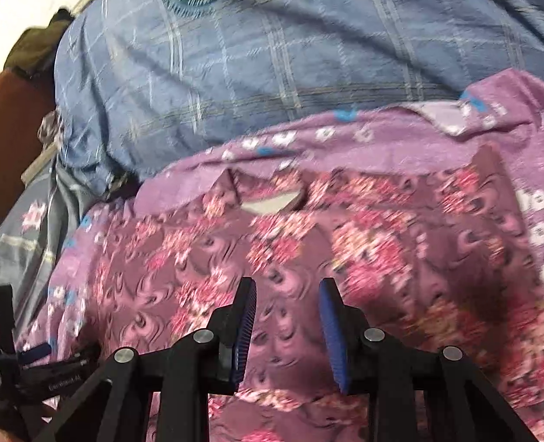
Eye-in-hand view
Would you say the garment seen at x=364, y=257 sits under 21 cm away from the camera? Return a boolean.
true
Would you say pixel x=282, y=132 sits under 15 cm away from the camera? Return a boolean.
false
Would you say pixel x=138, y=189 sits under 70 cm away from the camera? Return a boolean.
true
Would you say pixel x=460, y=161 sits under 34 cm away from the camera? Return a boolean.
true
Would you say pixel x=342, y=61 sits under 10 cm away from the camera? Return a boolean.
false
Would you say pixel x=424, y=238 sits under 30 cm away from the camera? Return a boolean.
true
